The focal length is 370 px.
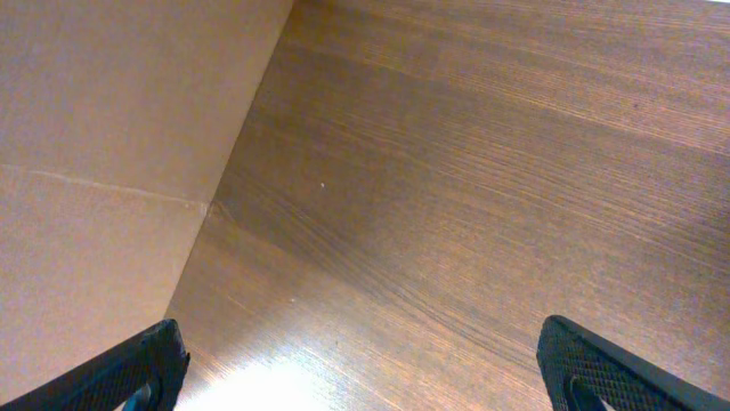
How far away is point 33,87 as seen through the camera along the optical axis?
1.082 feet

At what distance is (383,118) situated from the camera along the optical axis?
1.590ft

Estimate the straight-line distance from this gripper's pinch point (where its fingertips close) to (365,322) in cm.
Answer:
37.4

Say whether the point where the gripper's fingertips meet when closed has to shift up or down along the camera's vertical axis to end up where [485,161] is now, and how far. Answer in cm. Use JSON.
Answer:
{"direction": "up", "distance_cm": 8.6}

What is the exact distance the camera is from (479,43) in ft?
1.484

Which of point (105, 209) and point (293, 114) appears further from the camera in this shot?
point (293, 114)

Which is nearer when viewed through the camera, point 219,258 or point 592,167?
point 592,167

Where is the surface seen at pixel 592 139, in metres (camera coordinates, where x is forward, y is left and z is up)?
(0.391, -0.241, 0.071)

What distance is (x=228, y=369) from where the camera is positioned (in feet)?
1.700

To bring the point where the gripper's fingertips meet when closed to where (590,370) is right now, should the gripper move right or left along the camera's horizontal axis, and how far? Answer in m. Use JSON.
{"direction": "right", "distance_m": 0.047}

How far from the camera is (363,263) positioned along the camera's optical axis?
1.528ft

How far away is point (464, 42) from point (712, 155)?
28.2 centimetres

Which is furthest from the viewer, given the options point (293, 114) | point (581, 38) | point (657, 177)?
point (293, 114)

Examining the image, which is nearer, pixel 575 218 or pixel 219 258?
pixel 575 218

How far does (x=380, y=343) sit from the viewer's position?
443 mm

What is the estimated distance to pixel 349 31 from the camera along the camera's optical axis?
1.720 ft

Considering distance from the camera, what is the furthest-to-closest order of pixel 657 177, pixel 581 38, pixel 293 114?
pixel 293 114 > pixel 581 38 > pixel 657 177

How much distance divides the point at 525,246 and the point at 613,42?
24.0 cm

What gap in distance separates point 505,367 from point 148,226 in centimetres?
47.2

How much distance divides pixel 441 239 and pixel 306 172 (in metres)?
0.208

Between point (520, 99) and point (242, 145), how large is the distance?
0.392m

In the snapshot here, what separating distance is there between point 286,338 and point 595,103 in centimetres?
46.4

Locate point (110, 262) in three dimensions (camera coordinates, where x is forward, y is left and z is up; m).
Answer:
(0.463, 0.323, -0.070)

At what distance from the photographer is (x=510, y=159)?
41.9cm

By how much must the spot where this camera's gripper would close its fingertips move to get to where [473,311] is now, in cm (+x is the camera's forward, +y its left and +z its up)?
(31.5, -12.0, -8.2)

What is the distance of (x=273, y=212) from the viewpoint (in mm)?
526

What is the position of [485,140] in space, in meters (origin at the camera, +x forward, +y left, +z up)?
(0.432, -0.139, 0.077)
